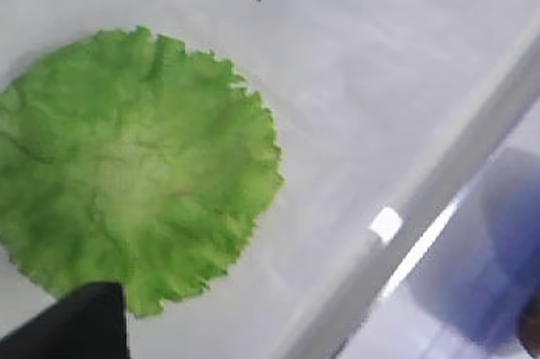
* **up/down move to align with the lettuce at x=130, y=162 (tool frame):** Down by 0.04 m
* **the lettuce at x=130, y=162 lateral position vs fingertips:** Left by 0.09 m
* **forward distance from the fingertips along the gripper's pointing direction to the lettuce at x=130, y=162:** 0.18 m
